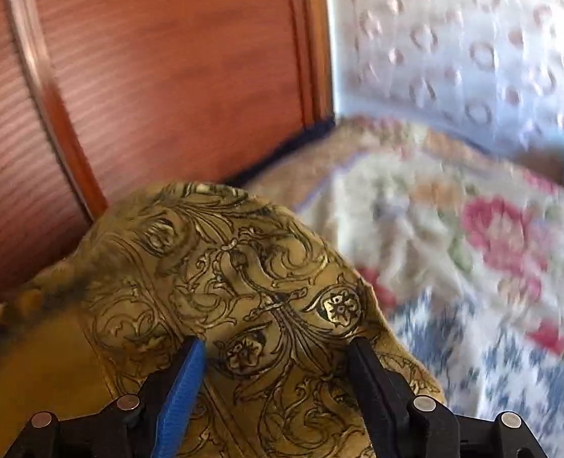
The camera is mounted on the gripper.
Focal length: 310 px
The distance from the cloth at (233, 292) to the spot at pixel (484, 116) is 168.7 centimeters.
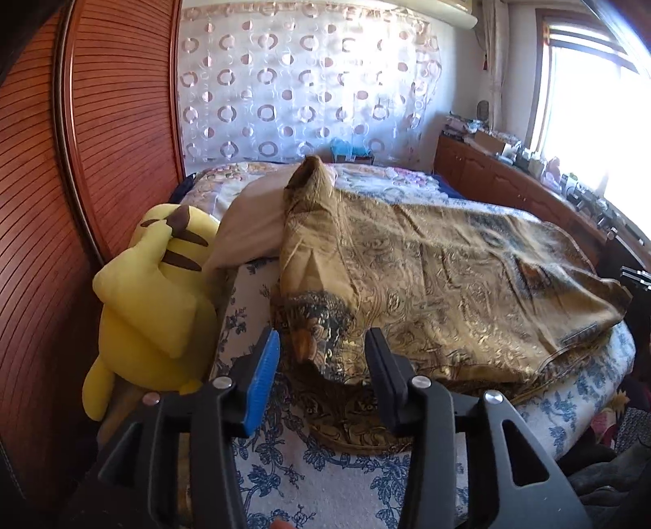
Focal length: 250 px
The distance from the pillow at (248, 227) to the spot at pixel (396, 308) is 18.7 centimeters.
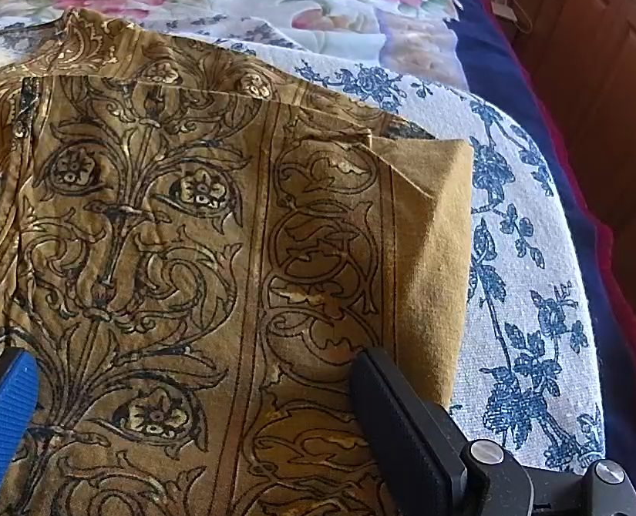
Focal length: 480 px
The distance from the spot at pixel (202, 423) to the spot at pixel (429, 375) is 5.6 centimeters.
